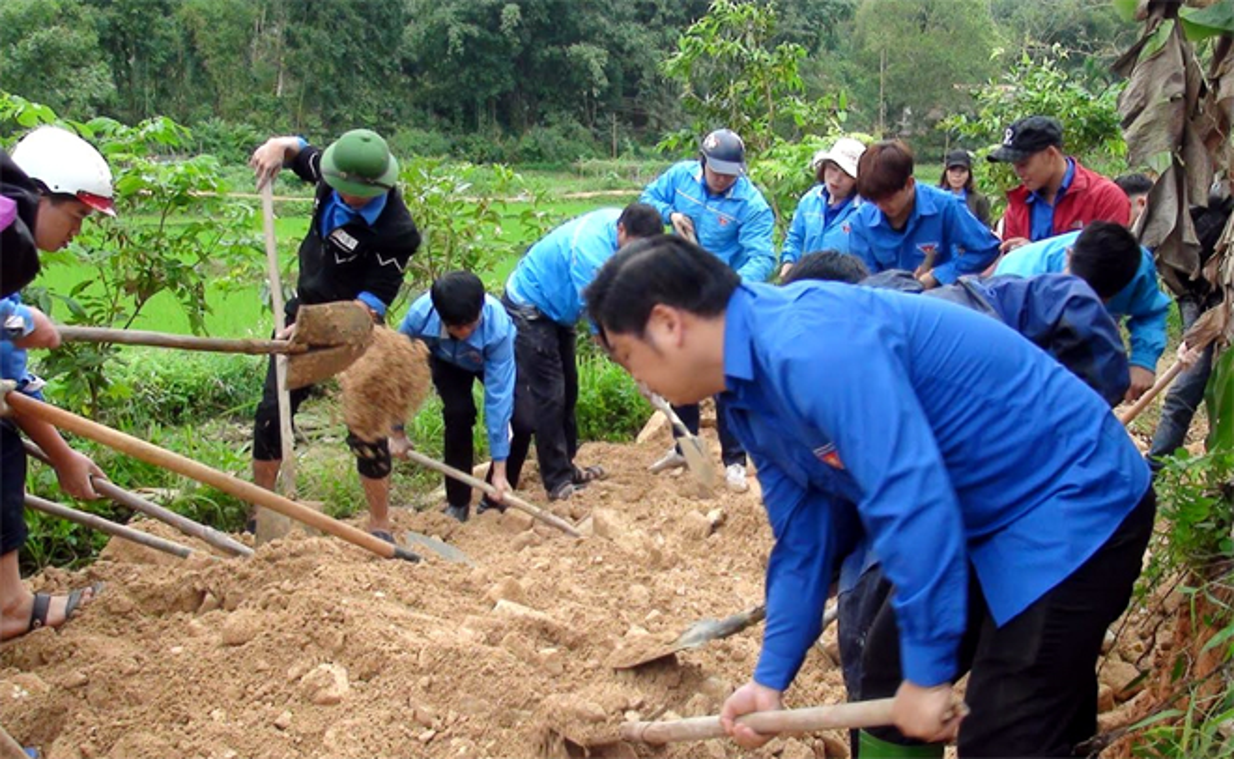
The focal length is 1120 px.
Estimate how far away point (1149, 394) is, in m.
4.502
